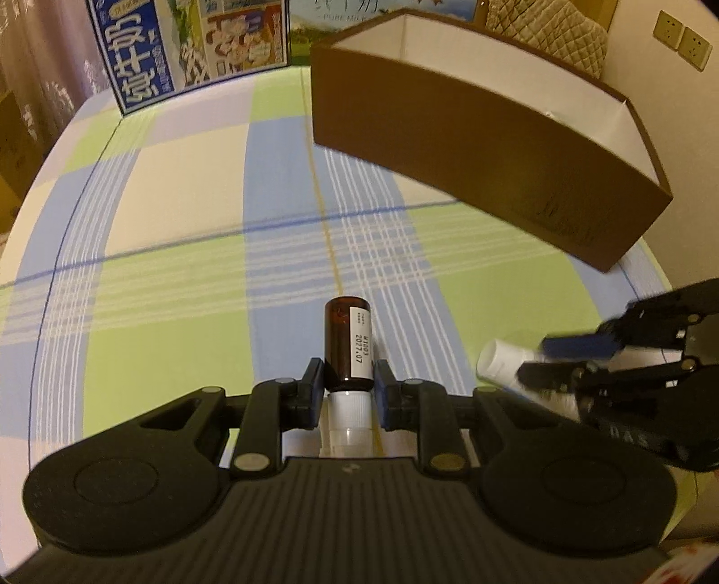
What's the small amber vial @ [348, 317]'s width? Around 2 centimeters.
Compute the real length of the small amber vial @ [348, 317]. Around 4 centimeters.
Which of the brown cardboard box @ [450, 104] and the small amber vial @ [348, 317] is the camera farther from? The brown cardboard box.
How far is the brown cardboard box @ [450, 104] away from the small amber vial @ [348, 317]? Around 19 centimeters.
